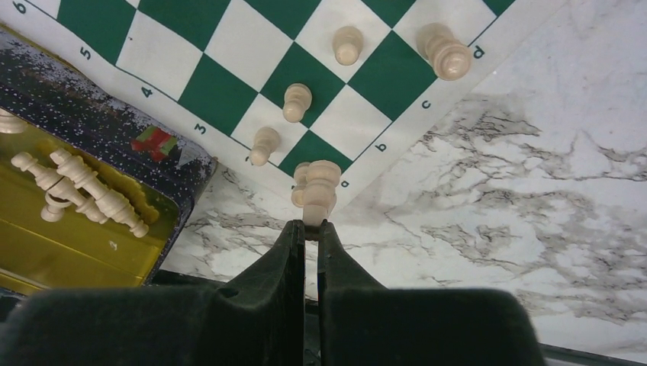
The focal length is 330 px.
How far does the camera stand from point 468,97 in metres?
0.191

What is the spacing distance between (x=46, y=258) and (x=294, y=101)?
0.267 m

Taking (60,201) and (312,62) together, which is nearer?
(312,62)

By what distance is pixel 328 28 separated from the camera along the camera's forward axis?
17.3 centimetres

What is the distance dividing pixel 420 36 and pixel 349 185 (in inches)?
4.09

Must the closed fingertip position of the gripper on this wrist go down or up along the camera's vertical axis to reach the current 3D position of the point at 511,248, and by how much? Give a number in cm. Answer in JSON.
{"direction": "down", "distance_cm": 3.1}

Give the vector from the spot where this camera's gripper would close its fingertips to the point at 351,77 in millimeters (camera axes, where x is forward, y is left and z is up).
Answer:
(38, -20, 80)

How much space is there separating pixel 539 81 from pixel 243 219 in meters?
0.217

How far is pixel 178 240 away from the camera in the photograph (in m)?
0.280

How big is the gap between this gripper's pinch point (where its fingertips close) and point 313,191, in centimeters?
1.6

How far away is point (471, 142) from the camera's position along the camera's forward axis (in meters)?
0.208

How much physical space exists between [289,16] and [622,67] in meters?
0.179

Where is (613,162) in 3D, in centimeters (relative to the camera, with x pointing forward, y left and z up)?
(20.9, -18.4, 1.5)

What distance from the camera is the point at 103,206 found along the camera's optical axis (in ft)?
0.764

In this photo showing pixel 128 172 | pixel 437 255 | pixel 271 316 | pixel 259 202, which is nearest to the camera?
pixel 271 316

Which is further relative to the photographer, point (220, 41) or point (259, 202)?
point (259, 202)

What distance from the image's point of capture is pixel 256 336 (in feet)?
0.169

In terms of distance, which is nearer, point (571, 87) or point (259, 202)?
point (571, 87)

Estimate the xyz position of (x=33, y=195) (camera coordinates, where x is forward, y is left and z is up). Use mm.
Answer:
(255, 227, -8)

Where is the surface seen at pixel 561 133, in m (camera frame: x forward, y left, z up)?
(0.200, -0.144, 0.031)

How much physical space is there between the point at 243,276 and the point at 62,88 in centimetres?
17.5

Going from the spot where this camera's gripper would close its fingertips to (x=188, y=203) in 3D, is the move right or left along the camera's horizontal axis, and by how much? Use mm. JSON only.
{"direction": "left", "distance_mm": 73}

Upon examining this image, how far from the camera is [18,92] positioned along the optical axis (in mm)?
161

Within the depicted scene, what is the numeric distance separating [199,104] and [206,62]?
2.7 cm

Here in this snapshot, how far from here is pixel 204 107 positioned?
0.667 feet

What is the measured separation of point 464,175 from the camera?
222mm

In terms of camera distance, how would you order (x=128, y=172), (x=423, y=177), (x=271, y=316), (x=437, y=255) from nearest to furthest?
1. (x=271, y=316)
2. (x=128, y=172)
3. (x=423, y=177)
4. (x=437, y=255)
